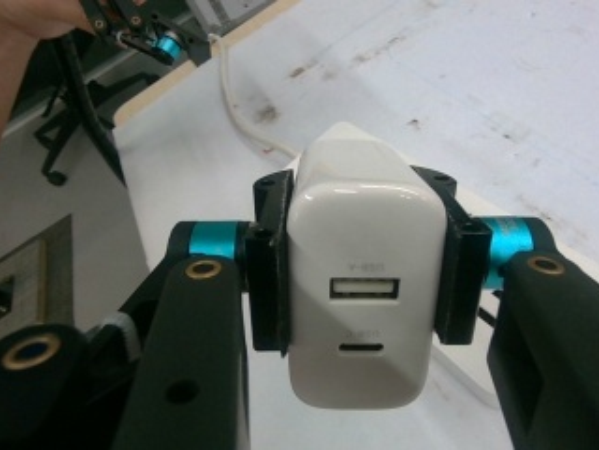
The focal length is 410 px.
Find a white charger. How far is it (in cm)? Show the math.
Position in the image: (365, 210)
Endpoints: (290, 260), (438, 279)
Size in the image = √((438 − 290)² + (279 − 260)²) = 149 px
True size ≈ 3.2 cm
Distance = focal length × true size ÷ size in the image = 410 × 3.2 ÷ 149 = 8.8 cm
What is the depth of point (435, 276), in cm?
8.8
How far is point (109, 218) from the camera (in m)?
1.557
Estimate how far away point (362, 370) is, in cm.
9.6
